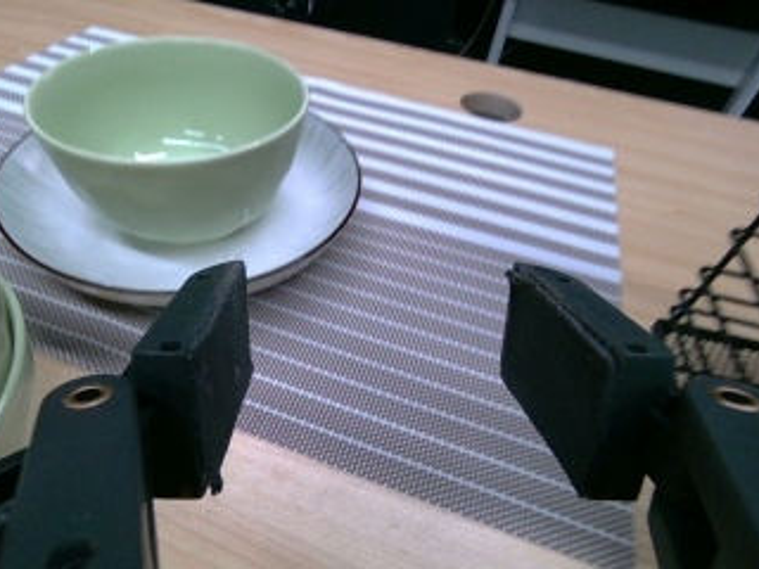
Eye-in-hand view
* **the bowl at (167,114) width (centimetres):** 10.0
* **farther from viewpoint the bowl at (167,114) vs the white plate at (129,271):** bowl
